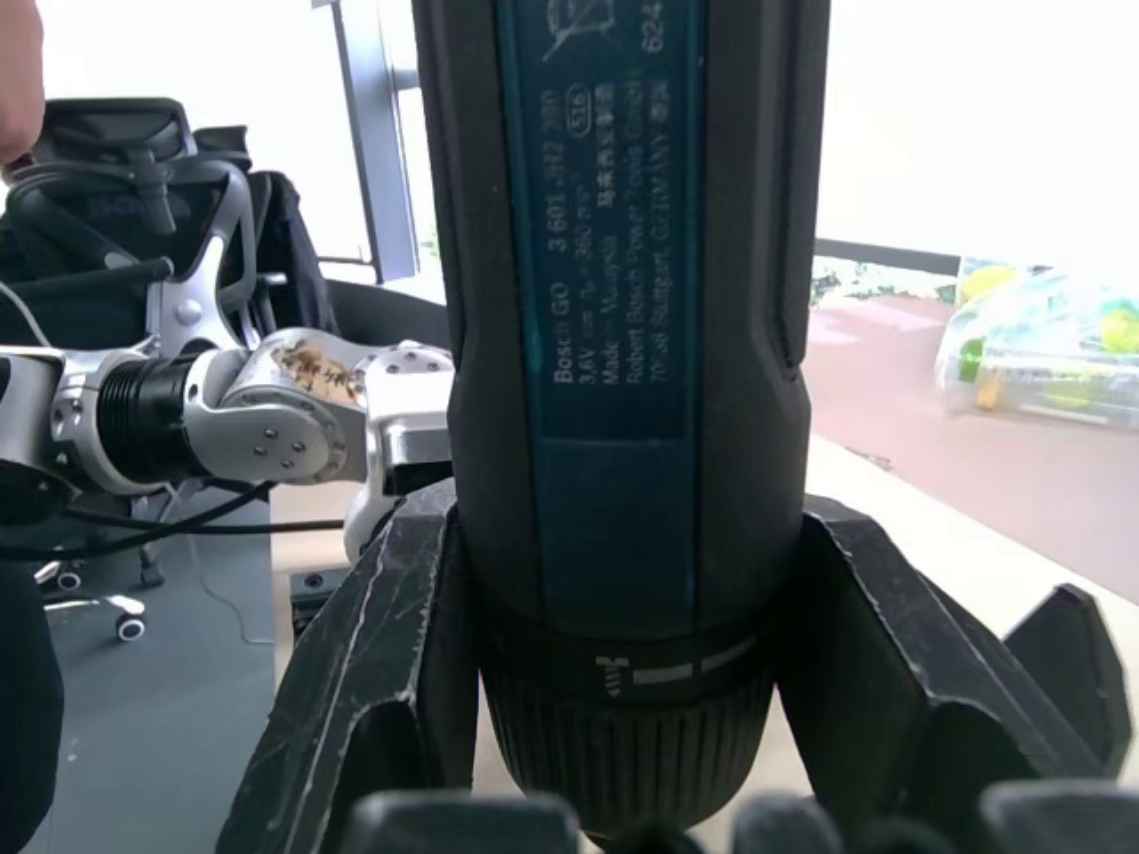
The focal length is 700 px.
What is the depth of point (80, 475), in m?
0.303
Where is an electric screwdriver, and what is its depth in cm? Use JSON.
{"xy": [627, 143], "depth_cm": 5.6}
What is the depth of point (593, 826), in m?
0.082
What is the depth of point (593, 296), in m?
0.059
